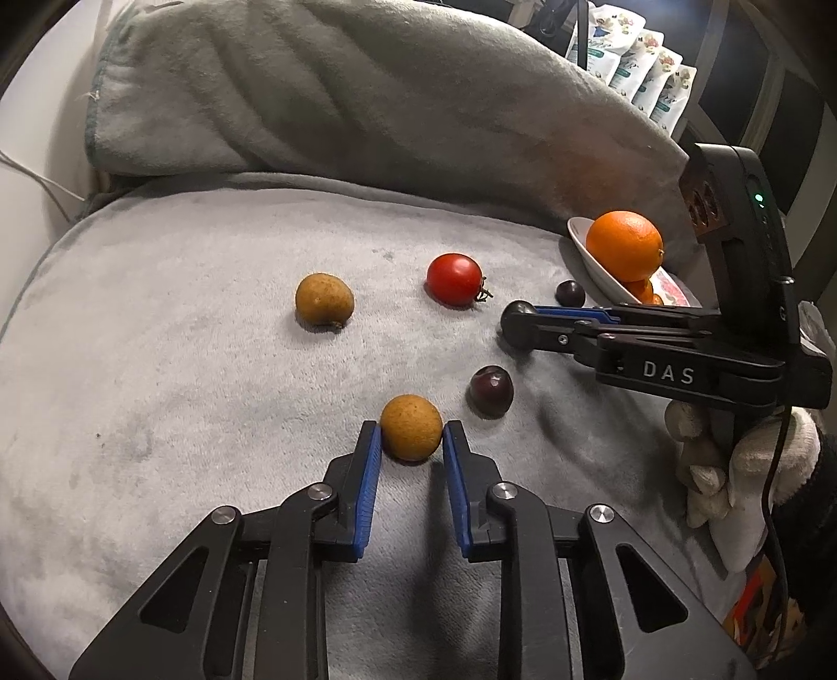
Tell me the width of the red tomato seen at (453, 279) in the real world. Round it. Answer in a sentence.

Side to side, the width of the red tomato seen at (453, 279) is about 0.04 metres.

For this image, determine the depth of the red tomato seen at (453, 279). Round it. Answer in a sentence.

The estimated depth of the red tomato seen at (453, 279) from the camera is 0.18 metres.

How far would I have to move to get from the tan longan seen at (411, 428) to the loose cherry seen at (490, 390) in a straight line? Round it. Answer in a sentence.

The distance separating the tan longan seen at (411, 428) and the loose cherry seen at (490, 390) is roughly 0.05 metres.

Say how far the red tomato seen at (453, 279) is from the cushion seen at (183, 325). Round it. Answer in a sentence.

A straight line from the red tomato seen at (453, 279) to the cushion seen at (183, 325) would be 0.15 metres long.

closer one? the loose cherry seen at (490, 390) / the tan longan seen at (411, 428)
Answer in a sentence.

Of the two, the loose cherry seen at (490, 390) and the tan longan seen at (411, 428), the one nearest the camera is the tan longan.

